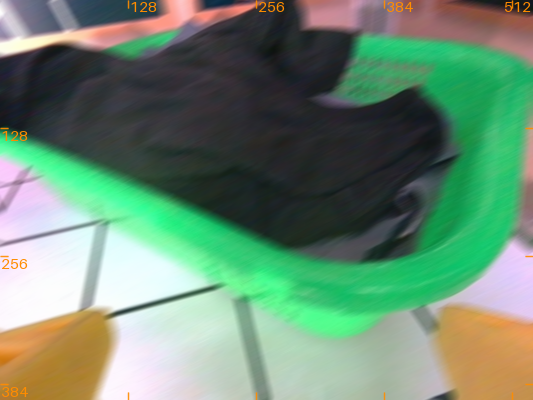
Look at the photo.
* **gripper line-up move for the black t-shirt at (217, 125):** Left by 37 millimeters, then up by 18 millimeters.
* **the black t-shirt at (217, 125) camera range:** 231 millimeters.
